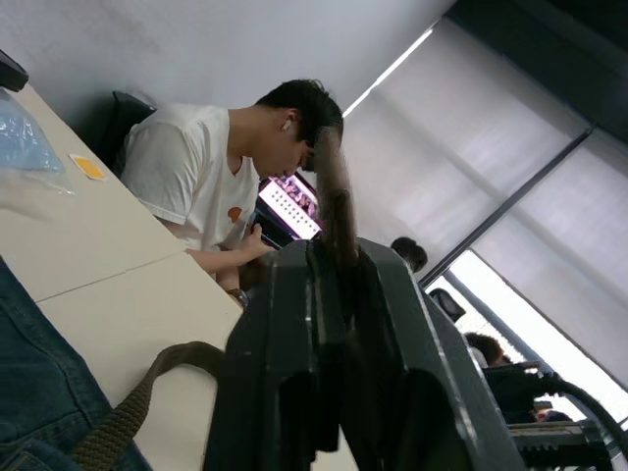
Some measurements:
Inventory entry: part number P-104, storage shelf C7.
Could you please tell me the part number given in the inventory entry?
The part number is P-104.
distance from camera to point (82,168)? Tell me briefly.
It's 20.9 inches away.
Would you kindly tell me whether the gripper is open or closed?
The gripper looks nearly closed, with its jaws close together.
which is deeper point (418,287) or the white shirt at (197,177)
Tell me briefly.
Probably the white shirt at (197,177).
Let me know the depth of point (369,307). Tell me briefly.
The camera is 2.6 inches from point (369,307).
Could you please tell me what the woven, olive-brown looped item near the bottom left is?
It looks like a woven strap, lying next to some blue denim fabric.
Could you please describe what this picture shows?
A tilted view past a dark gripper shows a person in a white T-shirt looking down beside a lit screen, with pale tables, a denim item with a woven strap, and windows with blinds in the room.
